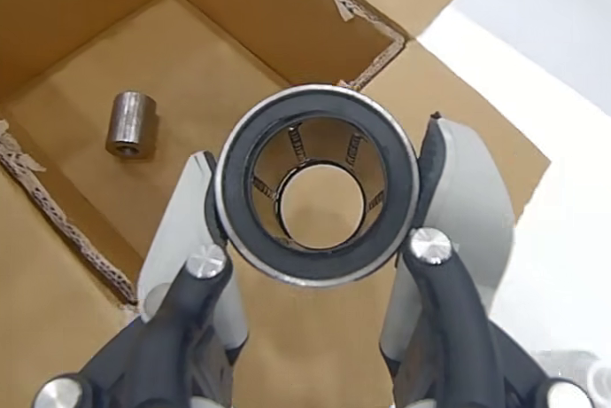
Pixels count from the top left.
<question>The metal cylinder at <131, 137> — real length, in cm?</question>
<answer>About 6.0 cm, I think.</answer>
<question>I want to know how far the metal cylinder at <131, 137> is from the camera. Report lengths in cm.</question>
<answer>The camera is 36.6 cm from the metal cylinder at <131, 137>.</answer>
